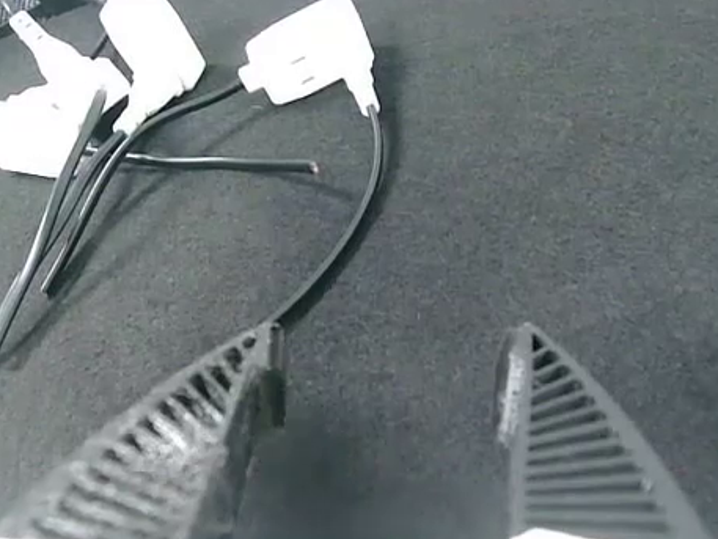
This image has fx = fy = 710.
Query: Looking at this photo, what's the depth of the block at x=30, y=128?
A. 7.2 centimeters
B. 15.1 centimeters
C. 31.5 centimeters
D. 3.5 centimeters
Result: C.
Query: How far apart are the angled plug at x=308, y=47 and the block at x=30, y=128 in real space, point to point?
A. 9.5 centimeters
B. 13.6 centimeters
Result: B.
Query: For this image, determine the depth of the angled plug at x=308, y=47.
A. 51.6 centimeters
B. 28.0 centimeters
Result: B.
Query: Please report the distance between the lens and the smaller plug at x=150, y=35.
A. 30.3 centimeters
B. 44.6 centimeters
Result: A.
